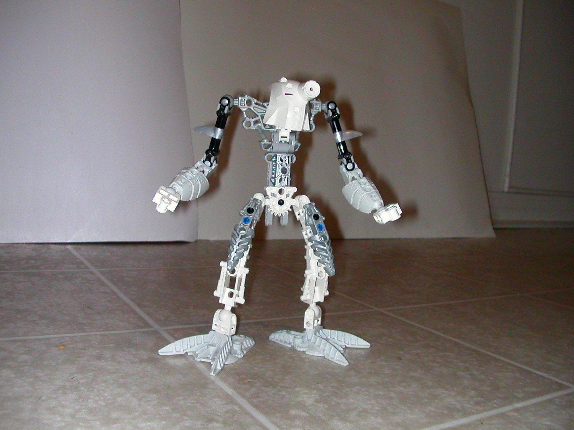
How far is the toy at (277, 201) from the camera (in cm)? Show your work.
Edges: (308, 80), (308, 354)
Actual span ≈ 20.0 cm
Span in pixels = 354 − 80 = 274 px
Focal length ≈ 610 px
Distance = focal length × actual span / span in pixels = 610 × 20.0 / 274 = 44.5 cm
